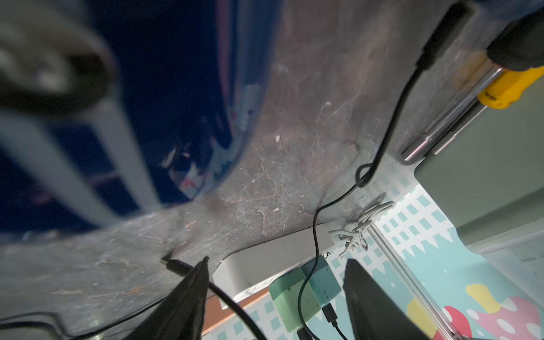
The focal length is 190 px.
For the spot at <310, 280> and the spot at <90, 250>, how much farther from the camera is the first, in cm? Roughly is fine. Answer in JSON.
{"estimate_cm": 15}
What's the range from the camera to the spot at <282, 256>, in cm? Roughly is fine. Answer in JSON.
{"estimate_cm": 20}
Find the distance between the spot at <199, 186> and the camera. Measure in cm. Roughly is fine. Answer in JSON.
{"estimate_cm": 9}
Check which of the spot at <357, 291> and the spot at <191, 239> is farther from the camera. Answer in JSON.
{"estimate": "spot at <191, 239>"}
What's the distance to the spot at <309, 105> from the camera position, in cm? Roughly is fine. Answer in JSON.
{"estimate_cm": 8}
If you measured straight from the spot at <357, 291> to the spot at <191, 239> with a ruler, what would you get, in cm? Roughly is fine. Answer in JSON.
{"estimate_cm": 9}
